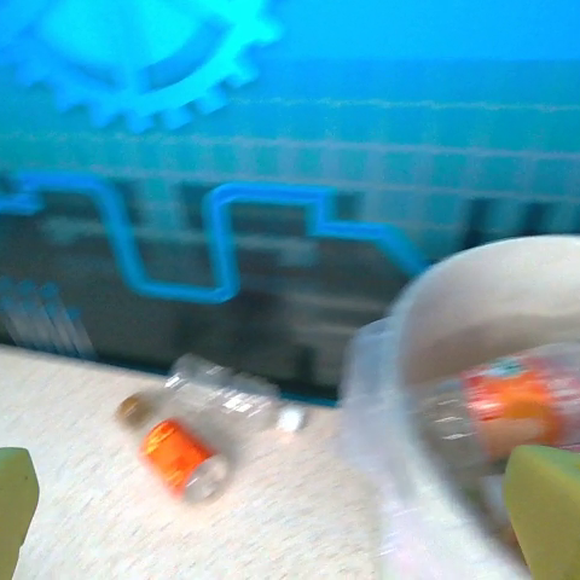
<question>If this photo were mirrored top-to-bottom, would the gear emblem appear on the left or right of the binned bottle located at (x=526, y=405)?</question>
<answer>left</answer>
<question>Which way, left or right, should you tell someone standing behind the camera and facing the same way to turn so the bin located at (x=441, y=302) is straight ahead?</question>
<answer>right</answer>
<question>Once the image is turned upside down by a half-turn rotation, is the gear emblem on the right or left of the binned bottle located at (x=526, y=405)?</question>
<answer>right</answer>
